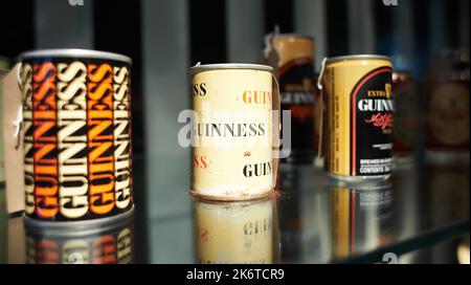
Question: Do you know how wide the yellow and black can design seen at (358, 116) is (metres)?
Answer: The width of the yellow and black can design seen at (358, 116) is 0.058 m.

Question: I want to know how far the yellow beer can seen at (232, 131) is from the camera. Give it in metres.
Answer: From where the picture was taken, the yellow beer can seen at (232, 131) is about 0.472 m away.

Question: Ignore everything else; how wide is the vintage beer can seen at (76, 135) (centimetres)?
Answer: The vintage beer can seen at (76, 135) measures 6.9 cm across.

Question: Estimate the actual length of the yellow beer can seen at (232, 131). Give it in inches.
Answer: From one end to the other, the yellow beer can seen at (232, 131) is roughly 3.9 in.

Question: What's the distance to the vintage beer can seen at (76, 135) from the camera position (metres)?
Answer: The camera is separated from the vintage beer can seen at (76, 135) by 0.423 m.

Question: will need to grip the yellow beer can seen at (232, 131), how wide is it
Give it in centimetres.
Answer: The real-world width of the yellow beer can seen at (232, 131) is close to 5.8 cm.

